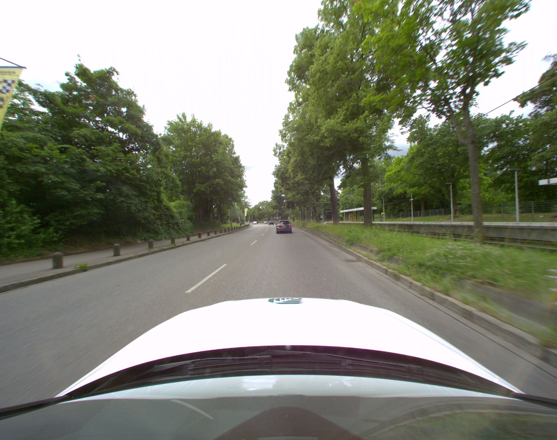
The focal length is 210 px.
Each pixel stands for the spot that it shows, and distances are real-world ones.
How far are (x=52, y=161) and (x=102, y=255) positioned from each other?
6599 millimetres

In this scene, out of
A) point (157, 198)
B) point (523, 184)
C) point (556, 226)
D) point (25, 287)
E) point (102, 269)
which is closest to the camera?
point (25, 287)

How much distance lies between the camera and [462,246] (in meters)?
4.72

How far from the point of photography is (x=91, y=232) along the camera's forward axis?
46.0 feet

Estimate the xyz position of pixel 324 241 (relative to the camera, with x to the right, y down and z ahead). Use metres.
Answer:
(2.94, 1.53, 14.52)

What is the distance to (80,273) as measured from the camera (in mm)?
7112

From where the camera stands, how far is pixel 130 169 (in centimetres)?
1307

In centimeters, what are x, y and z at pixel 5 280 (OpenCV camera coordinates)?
(-775, 170, 583)

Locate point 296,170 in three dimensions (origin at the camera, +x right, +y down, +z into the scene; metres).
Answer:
(0.83, -2.84, 12.49)

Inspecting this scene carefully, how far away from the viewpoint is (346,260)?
7.75 m

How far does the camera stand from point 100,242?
1328cm

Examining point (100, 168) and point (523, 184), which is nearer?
point (100, 168)

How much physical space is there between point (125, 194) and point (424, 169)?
33255mm

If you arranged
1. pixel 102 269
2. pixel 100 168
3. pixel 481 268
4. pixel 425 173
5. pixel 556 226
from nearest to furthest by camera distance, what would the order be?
pixel 481 268
pixel 102 269
pixel 100 168
pixel 556 226
pixel 425 173

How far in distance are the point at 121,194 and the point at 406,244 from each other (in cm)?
1657

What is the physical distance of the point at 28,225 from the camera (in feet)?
30.8

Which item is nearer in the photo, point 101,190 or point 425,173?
point 101,190

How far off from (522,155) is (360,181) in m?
22.0

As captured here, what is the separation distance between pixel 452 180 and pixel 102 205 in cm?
3425

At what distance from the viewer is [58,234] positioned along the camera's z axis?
10.3 metres

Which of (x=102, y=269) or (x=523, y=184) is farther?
(x=523, y=184)

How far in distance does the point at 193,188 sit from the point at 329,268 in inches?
1088

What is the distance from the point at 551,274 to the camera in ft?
8.35
